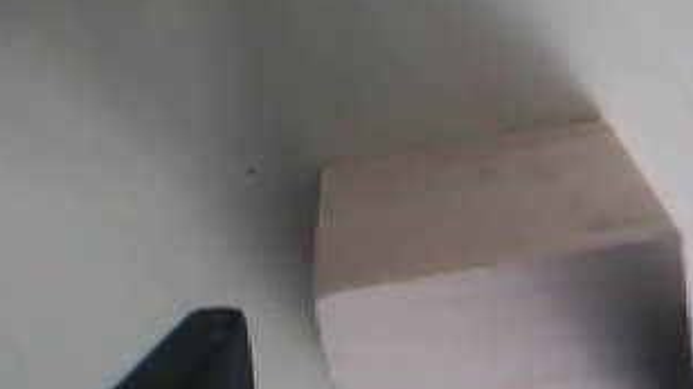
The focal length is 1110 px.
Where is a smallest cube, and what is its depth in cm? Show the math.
Position in the image: (502, 277)
Opposite edges: (331, 380), (686, 321)
Apparent size = sqrt((686 - 331)^2 + (380 - 321)^2) = 360 px
Real size ≈ 3.9 cm
Depth = focal length * real size / apparent size = 1110 * 3.9 / 360 = 12.0 cm
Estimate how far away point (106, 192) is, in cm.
15.1
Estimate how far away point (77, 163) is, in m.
0.149
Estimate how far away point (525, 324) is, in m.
0.118
